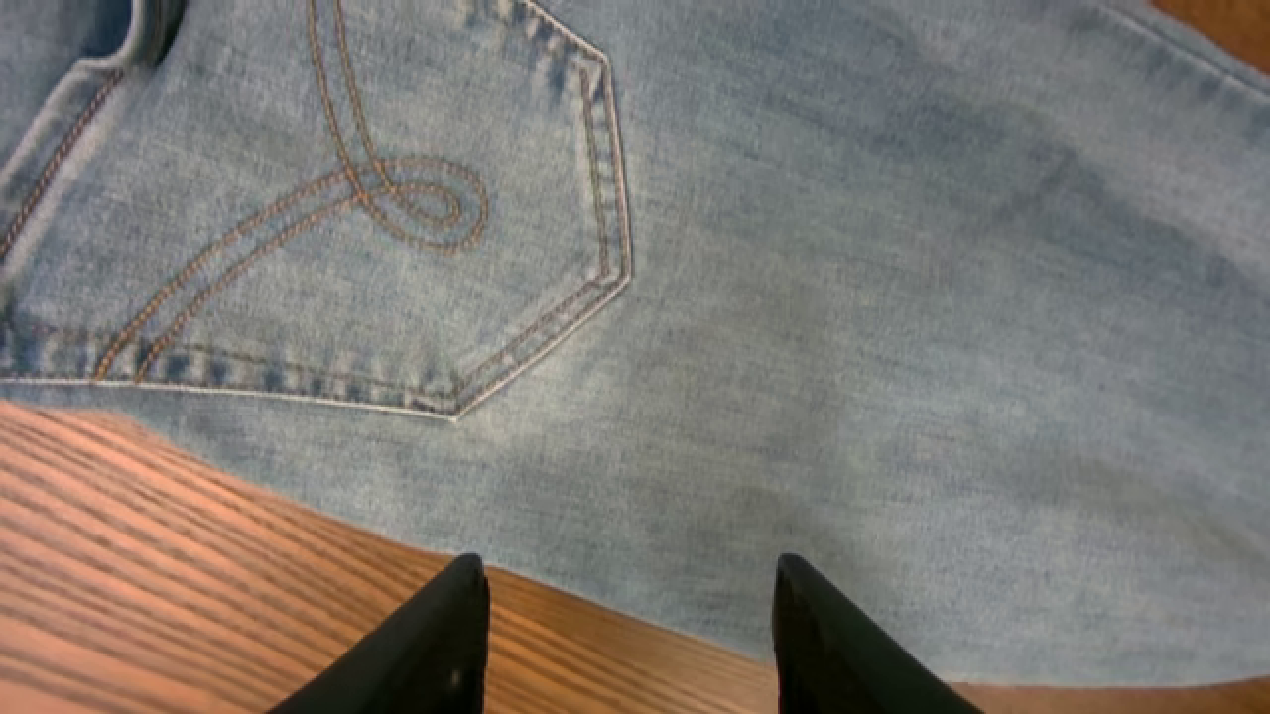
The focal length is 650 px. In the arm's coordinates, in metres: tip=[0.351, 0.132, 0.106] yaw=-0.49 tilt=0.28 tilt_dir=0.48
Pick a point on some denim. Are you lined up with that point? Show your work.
Denim: pixel (649, 290)
Spot straight below the gripper: (575, 382)
Gap right in the image ≈ 0.024 m
Gap up in the image ≈ 0.030 m
Image right, in the arm's axes = (cos(yaw), sin(yaw)) = (cos(-0.49), sin(-0.49)) = (0.882, -0.471)
Image up, in the arm's axes = (-sin(yaw), cos(yaw)) = (0.471, 0.882)
Move = gap right × image right + gap up × image up = 0.024 × (0.882, -0.471) + 0.030 × (0.471, 0.882) = (0.035, 0.015) m
Target = tip + move = (0.351, 0.132) + (0.035, 0.015) = (0.386, 0.147) m
Distance to move = √(0.035² + 0.015²) = 0.038 m
Lined up (within 0.02 m)? 0.038 ≥ 0.02, so no
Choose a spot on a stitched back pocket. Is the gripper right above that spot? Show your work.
Stitched back pocket: pixel (324, 229)
Spot straight below the gripper: (575, 382)
Gap right in the image ≈ -0.072 m
Gap up in the image ≈ 0.049 m
Image right, in the arm's axes = (cos(yaw), sin(yaw)) = (cos(-0.49), sin(-0.49)) = (0.882, -0.471)
Image up, in the arm's axes = (-sin(yaw), cos(yaw)) = (0.471, 0.882)
Move = gap right × image right + gap up × image up = -0.072 × (0.882, -0.471) + 0.049 × (0.471, 0.882) = (-0.040, 0.077) m
Target = tip + move = (0.351, 0.132) + (-0.040, 0.077) = (0.311, 0.209) m
Distance to move = √((-0.040)² + 0.077²) = 0.087 m
Lined up (within 0.02 m)? 0.087 ≥ 0.02, so no
